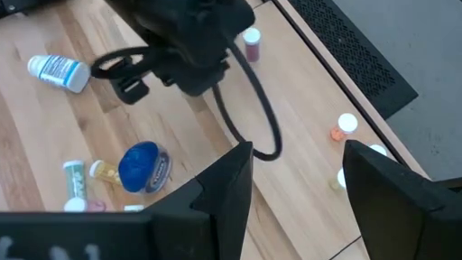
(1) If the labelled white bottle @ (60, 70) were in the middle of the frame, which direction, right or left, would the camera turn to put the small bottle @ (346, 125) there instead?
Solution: right
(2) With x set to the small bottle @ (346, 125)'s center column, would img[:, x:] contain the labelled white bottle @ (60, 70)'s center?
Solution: no
